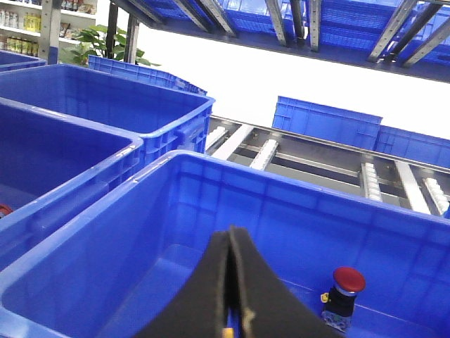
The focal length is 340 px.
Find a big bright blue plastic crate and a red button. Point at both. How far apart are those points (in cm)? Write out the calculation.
Big bright blue plastic crate: pixel (105, 274), depth ≈ 36.3 cm
Red button: pixel (349, 278), depth ≈ 40.8 cm
Difference across the image ≈ 27.1 cm
Depth difference = 40.8 − 36.3 = 4.5 cm
Total distance = √(difference across the image² + depth difference²) = √(27.1² + 4.5²) = 27.5 cm
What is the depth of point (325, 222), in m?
0.439
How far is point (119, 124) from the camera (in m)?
0.864
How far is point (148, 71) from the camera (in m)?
1.067
